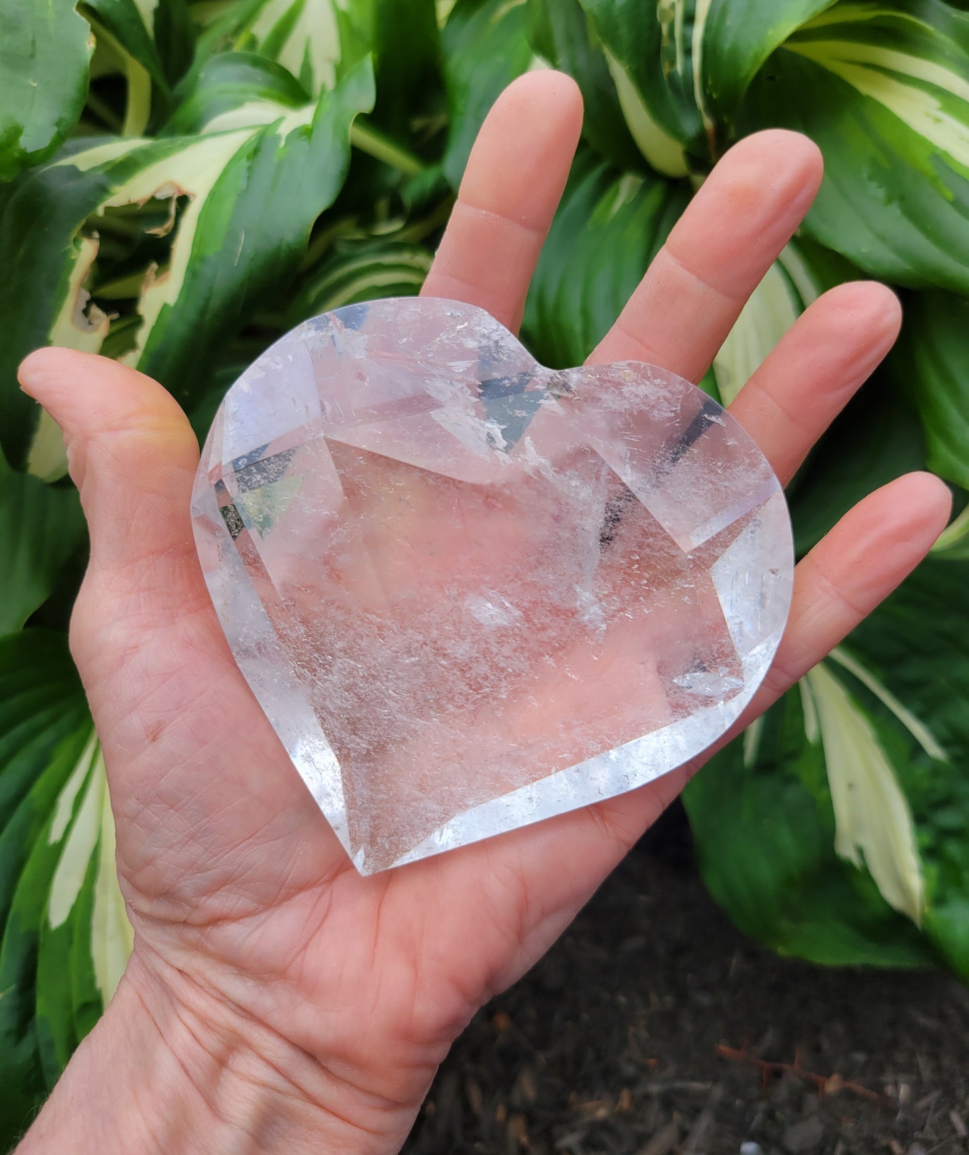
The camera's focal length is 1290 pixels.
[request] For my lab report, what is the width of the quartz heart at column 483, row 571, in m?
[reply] I'd estimate 0.103 m.
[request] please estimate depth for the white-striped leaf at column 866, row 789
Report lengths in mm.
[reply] Somewhere near 260 mm.
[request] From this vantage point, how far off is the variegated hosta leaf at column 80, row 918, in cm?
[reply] Estimated at 25.4 cm.
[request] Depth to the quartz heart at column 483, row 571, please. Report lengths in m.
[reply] I'd estimate 0.225 m.
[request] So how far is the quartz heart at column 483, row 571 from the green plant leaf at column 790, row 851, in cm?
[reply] Around 9.1 cm, point to point.
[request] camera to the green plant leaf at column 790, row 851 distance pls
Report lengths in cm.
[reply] I'd say 26.1 cm.
